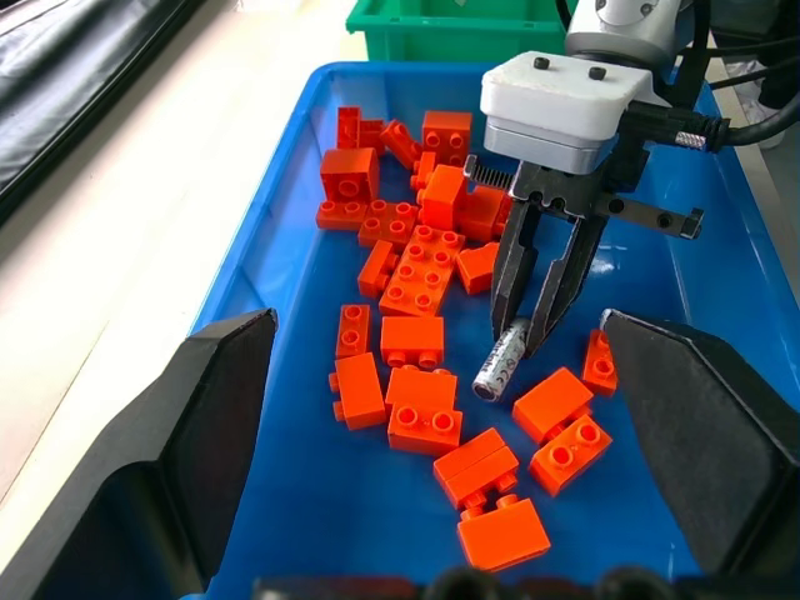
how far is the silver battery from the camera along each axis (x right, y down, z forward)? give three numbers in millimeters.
(41, 31, 212)

